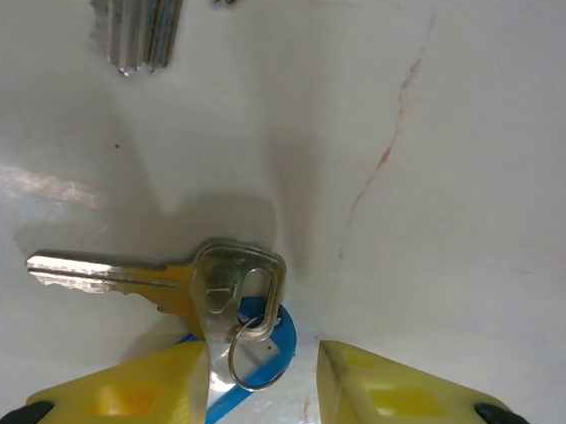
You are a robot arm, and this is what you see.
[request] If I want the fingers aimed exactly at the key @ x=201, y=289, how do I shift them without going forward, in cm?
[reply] left: 1.4 centimetres, up: 2.1 centimetres
